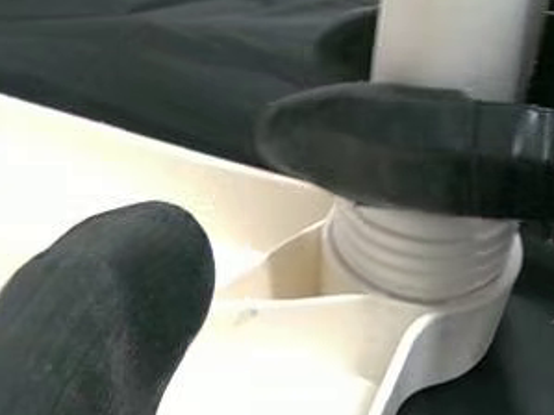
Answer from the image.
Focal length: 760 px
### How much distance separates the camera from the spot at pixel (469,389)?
Roughly 21.2 centimetres.

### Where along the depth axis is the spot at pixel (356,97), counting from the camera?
Roughly 15.4 centimetres.

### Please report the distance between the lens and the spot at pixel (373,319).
Roughly 19.6 centimetres.

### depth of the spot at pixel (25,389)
Roughly 6.4 centimetres.

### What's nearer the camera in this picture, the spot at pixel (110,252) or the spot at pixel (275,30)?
The spot at pixel (110,252).

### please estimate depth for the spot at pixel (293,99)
Roughly 16.8 centimetres.

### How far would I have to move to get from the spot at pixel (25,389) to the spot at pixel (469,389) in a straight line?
Roughly 17.1 centimetres.

